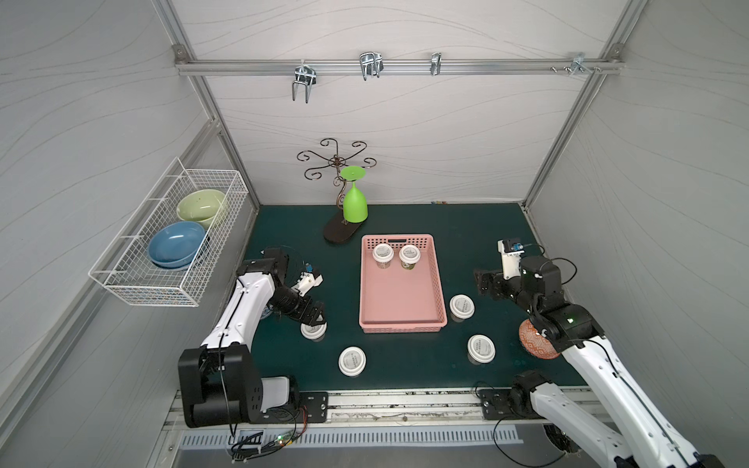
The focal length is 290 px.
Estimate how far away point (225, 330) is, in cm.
45.3
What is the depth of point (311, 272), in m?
0.779
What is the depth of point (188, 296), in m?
0.569
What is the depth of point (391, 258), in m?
0.978
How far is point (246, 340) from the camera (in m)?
0.463
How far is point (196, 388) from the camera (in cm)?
40.7
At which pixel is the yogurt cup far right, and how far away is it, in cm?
(409, 254), 99.7 cm
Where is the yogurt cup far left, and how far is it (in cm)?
(383, 253), 99.2 cm
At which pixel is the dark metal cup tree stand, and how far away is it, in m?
(339, 230), 1.125 m
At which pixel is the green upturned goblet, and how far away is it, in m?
(353, 211), 0.931 m
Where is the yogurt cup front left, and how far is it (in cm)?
(352, 361), 76.5 cm
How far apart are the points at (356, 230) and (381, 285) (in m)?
0.258
